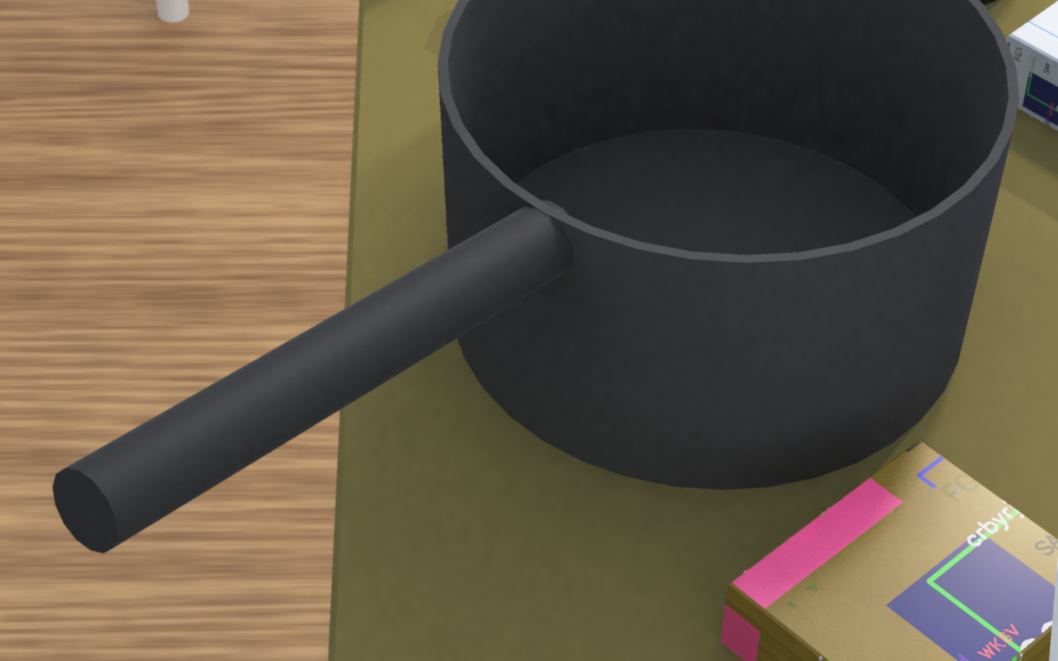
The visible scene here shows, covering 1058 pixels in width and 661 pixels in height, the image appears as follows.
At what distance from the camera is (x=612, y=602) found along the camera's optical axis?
2.221ft

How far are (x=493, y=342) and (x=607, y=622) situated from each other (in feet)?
0.31

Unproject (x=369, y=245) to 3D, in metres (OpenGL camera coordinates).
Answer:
(-0.052, 0.028, -0.782)

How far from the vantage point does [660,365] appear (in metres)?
0.67

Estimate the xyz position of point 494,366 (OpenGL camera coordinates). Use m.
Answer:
(-0.010, -0.011, -0.721)

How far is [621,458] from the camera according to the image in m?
0.71

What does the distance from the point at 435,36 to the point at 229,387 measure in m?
0.31

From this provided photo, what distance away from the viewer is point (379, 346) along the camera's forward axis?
60.1 centimetres

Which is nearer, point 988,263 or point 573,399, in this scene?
point 573,399

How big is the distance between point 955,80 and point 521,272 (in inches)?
7.14

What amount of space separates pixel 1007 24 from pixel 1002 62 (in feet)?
0.57

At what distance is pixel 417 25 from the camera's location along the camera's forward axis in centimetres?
86.6

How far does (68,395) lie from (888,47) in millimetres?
1162

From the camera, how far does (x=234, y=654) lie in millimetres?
1647

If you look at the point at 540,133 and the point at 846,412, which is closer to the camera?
the point at 846,412

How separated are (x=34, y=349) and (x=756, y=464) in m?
1.24

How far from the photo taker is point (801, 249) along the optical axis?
0.78 m

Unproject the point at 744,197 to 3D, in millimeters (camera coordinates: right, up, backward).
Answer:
(72, 45, -795)

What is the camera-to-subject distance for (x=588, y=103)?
0.80 m

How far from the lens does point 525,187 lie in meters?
0.80

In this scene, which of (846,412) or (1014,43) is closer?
(846,412)
